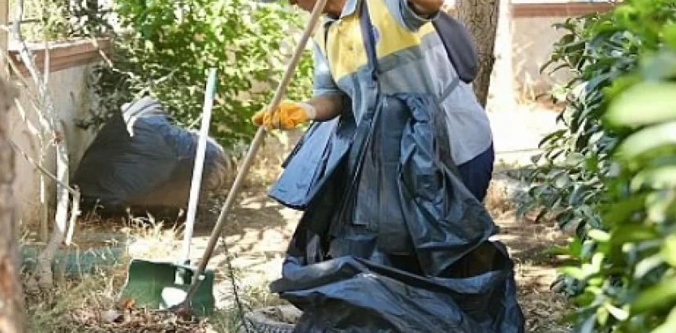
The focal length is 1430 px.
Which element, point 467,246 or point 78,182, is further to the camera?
point 78,182

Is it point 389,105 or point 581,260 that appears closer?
point 581,260

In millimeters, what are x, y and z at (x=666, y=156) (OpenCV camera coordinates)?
(387, -12, 1702)

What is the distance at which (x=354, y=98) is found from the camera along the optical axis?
14.7 ft

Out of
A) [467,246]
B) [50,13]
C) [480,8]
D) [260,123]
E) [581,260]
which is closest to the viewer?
[581,260]

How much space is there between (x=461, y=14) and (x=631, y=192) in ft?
15.8

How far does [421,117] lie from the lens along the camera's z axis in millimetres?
4241

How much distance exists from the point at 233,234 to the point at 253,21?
163 centimetres

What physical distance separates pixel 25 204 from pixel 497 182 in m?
2.81

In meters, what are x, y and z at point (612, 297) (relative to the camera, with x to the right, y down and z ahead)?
(0.45, 0.21, 2.35)

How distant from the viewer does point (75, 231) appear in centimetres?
697

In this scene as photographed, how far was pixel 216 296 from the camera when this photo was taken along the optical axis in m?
5.82

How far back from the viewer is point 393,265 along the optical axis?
4.26 meters

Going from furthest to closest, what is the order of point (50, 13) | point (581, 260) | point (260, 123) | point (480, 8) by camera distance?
point (50, 13) > point (480, 8) > point (260, 123) > point (581, 260)

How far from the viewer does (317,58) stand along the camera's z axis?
470 centimetres

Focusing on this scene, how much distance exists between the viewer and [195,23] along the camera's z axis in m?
8.10

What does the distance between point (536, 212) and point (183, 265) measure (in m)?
2.96

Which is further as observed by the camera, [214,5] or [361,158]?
[214,5]

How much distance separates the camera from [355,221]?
170 inches

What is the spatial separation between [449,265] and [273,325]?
3.90 feet

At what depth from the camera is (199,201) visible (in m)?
7.31

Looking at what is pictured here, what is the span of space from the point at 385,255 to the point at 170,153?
3194 millimetres

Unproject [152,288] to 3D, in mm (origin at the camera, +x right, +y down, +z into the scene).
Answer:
(-693, 456, 5323)
